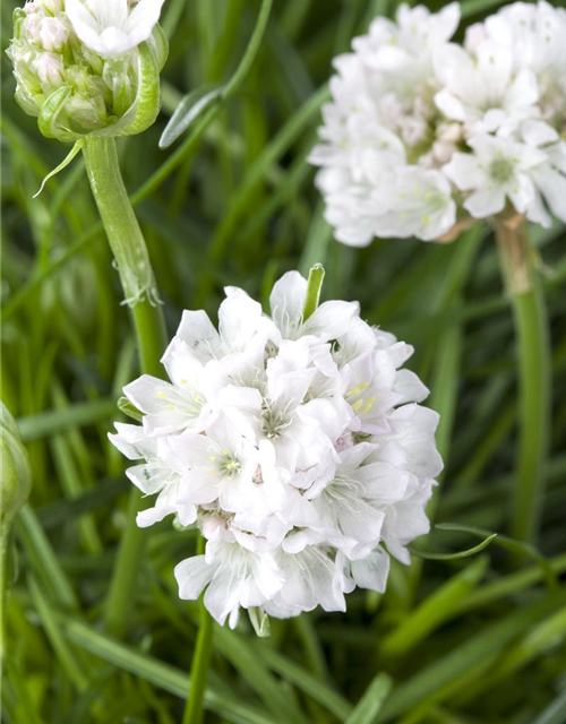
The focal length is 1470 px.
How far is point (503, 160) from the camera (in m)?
0.132
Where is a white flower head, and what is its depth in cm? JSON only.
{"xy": [283, 451], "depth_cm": 10.2}
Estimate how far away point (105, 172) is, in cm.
10.5
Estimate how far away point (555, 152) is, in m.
0.133
